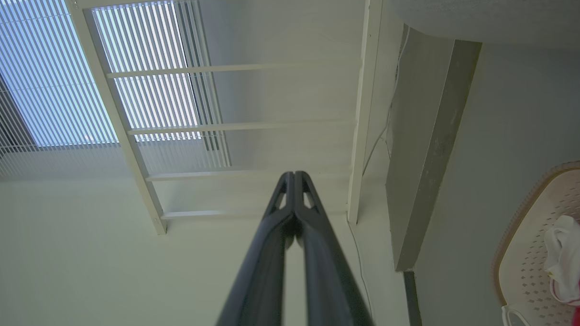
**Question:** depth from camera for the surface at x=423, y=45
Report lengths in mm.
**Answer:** approximately 678 millimeters

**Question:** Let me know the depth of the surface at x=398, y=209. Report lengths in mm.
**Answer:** approximately 922 millimeters

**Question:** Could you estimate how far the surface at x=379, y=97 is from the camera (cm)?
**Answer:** approximately 94.0 centimeters

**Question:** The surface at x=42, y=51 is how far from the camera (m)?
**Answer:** approximately 0.889 meters

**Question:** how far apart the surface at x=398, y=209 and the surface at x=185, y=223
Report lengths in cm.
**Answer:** approximately 90.5 centimeters

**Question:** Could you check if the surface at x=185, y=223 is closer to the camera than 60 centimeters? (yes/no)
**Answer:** no

